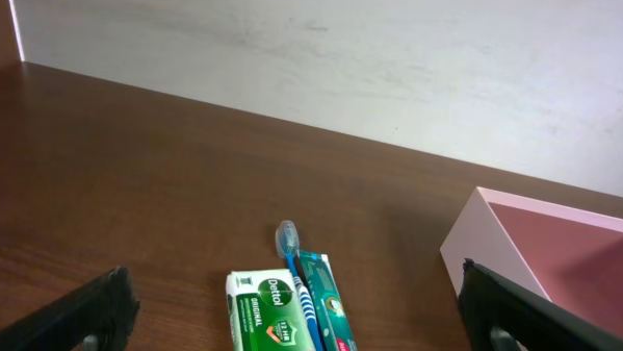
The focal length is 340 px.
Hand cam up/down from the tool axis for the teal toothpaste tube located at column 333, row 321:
Down
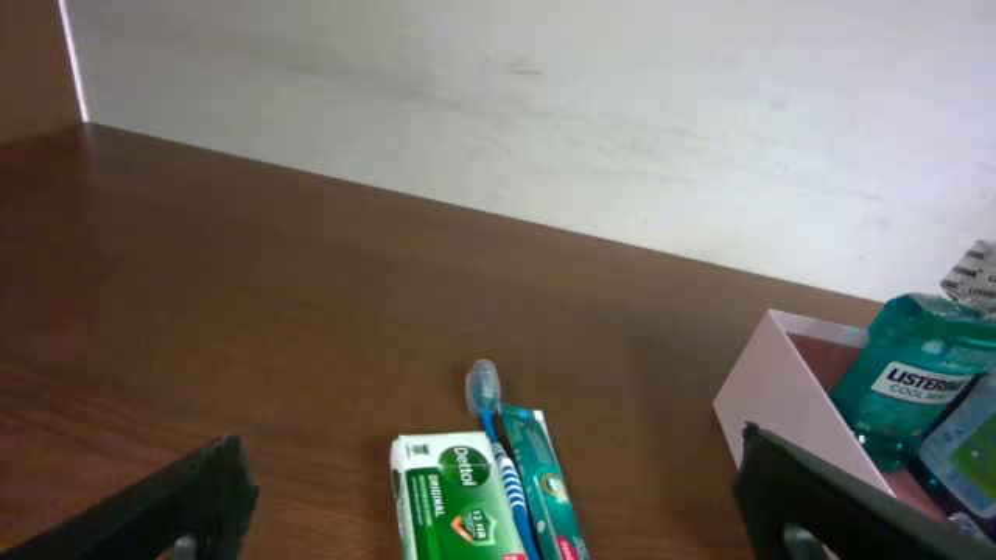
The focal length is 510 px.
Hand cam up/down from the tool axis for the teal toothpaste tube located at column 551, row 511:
Down
